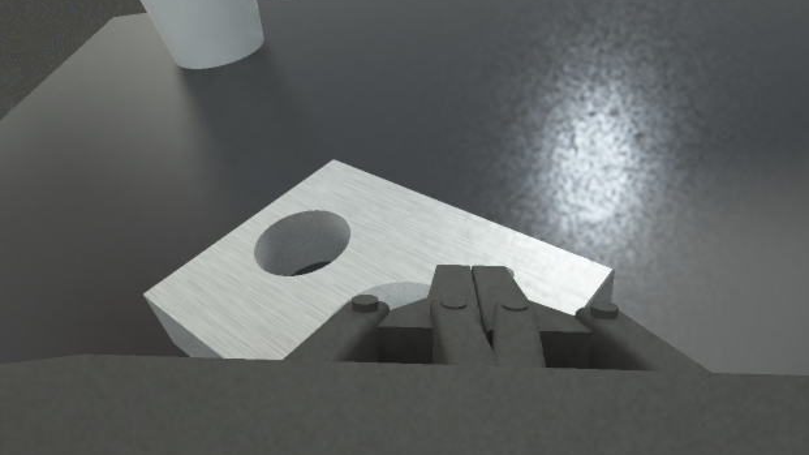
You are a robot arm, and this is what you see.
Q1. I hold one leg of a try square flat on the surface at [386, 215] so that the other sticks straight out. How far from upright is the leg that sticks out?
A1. 0 degrees

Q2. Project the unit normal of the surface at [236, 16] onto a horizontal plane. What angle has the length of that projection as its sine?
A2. 83 degrees

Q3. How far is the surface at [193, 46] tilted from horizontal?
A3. 83 degrees

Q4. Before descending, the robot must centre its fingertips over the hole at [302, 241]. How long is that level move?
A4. 6.5 cm

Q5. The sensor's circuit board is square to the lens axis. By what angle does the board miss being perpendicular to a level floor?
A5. 40 degrees

